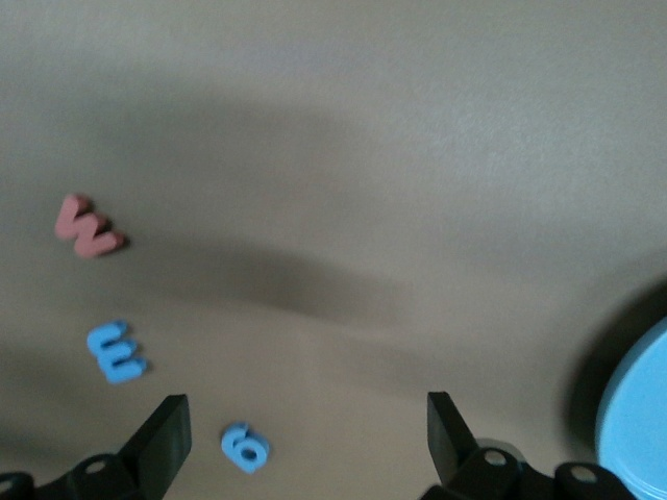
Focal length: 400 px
* **the bright blue round plastic plate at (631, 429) horizontal side vs hand:** Right
* **lens-to-bright blue round plastic plate distance:** 25.8 cm
* **TCP vertical move in camera frame for the bright blue round plastic plate:** Down
